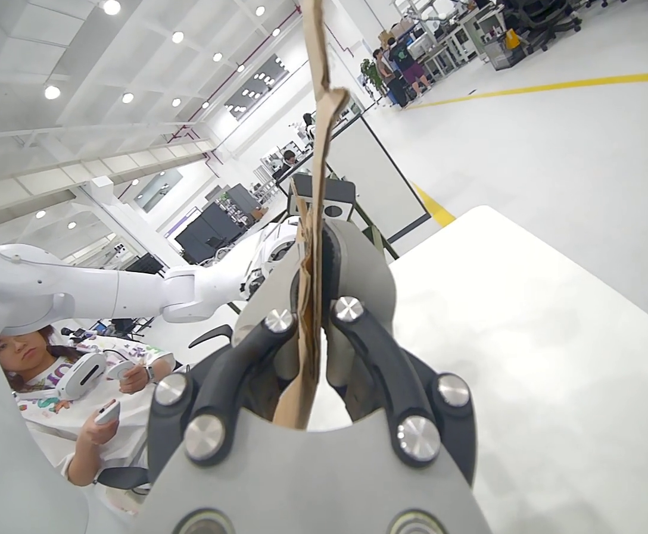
| camera range to point column 206, row 62 | 5.5 metres |
| point column 592, row 86 camera depth | 1.7 metres |
| depth to point column 416, row 225 | 1.7 metres |
| true distance point column 592, row 86 to point column 371, row 295 | 2.8 metres |
| 3D dist point column 206, row 62 to point column 83, row 205 | 3.8 metres |
